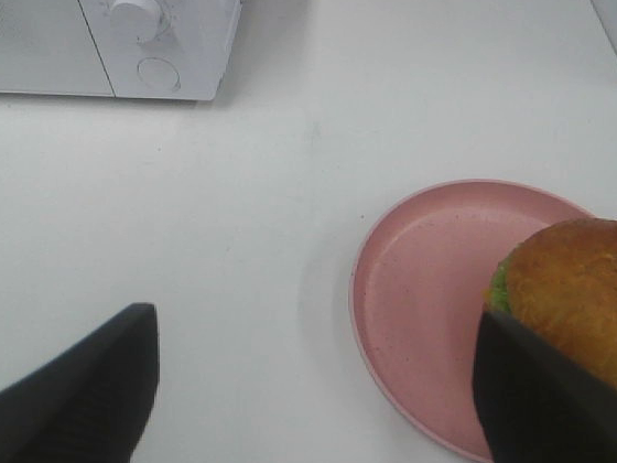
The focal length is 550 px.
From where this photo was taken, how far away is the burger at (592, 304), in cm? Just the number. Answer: 27.5
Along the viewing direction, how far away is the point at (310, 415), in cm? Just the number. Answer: 34.5
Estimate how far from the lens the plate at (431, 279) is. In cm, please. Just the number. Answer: 40.0
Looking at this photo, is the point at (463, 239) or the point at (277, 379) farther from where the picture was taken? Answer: point at (463, 239)
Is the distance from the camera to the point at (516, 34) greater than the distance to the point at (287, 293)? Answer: yes
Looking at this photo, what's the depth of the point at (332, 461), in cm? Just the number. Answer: 32.9
